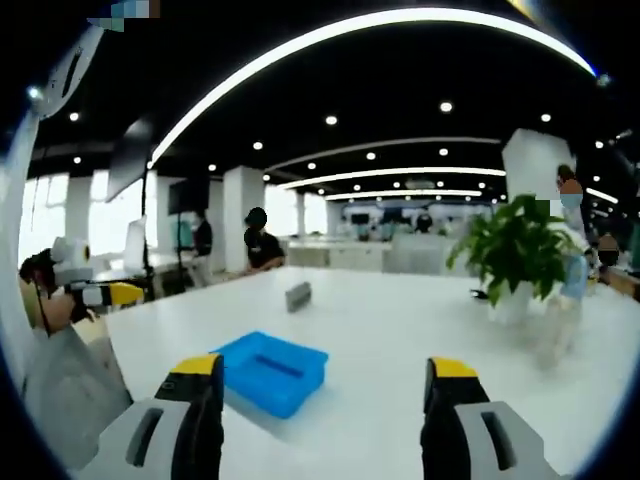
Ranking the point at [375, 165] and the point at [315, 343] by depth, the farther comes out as the point at [375, 165].
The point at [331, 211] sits 5.21 m from the camera.
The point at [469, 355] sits 0.32 m from the camera.
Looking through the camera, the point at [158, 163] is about 3.01 m away.
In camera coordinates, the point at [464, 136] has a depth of 2.47 m.
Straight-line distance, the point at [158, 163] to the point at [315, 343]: 4.67 m.
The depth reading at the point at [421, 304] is 0.62 m.
